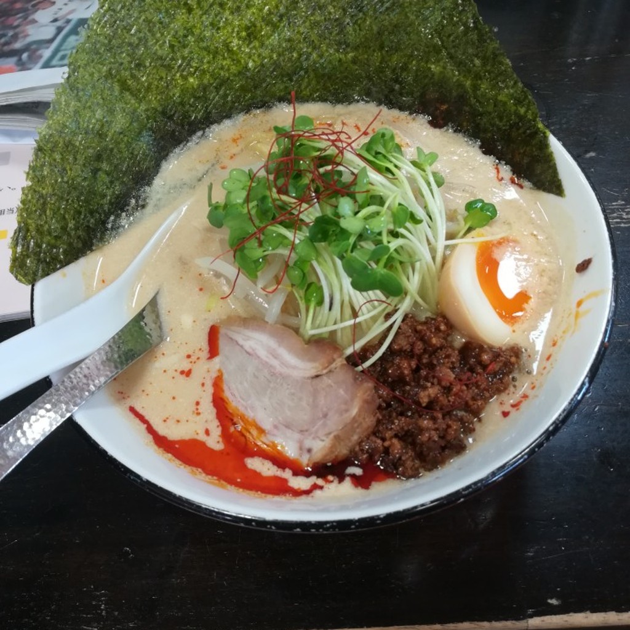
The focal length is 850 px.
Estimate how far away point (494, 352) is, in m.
0.314
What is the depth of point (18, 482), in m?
0.342
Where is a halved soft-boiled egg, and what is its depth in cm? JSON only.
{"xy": [487, 289], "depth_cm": 32.3}
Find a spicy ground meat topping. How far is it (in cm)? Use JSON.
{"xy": [430, 395], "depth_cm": 30.2}
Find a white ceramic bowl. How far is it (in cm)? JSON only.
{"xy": [403, 494], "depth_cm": 28.3}
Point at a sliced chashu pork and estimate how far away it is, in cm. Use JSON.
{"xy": [295, 390], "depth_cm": 31.2}
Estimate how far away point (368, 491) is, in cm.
29.8
